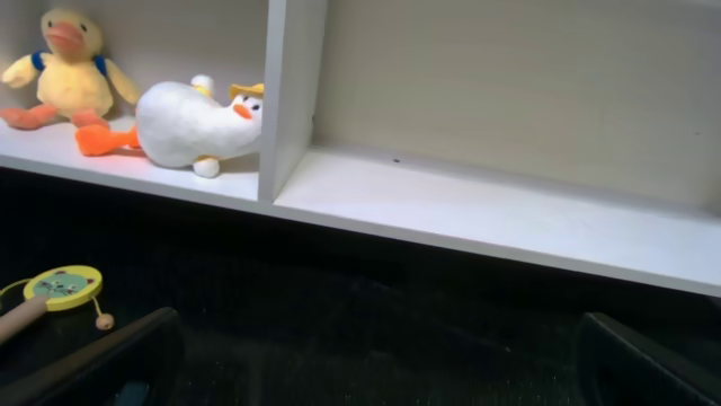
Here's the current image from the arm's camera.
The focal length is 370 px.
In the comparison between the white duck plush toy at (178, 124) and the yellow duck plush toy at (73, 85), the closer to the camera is the white duck plush toy.
